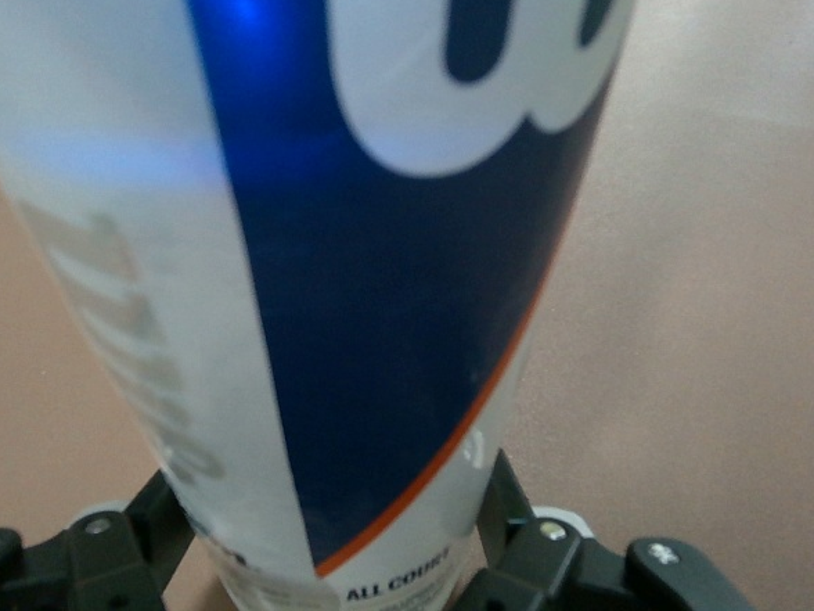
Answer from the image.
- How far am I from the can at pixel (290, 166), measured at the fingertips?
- 5.1 inches
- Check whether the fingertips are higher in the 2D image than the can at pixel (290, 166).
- no
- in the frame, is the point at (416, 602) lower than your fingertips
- yes
